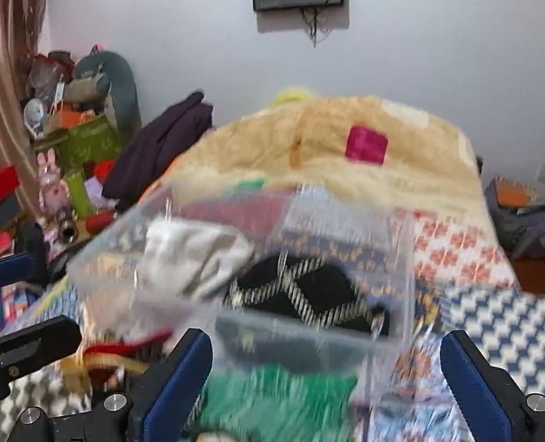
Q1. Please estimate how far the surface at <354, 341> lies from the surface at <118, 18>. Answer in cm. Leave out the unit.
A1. 204.3

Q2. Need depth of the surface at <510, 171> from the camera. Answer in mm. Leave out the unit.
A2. 1318

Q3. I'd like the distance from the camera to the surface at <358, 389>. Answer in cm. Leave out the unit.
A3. 18.8

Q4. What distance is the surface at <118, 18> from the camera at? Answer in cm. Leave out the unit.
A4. 148.8

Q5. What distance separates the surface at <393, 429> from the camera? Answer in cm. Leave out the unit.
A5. 17.6

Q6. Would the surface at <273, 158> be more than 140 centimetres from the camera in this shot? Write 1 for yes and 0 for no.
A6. 0

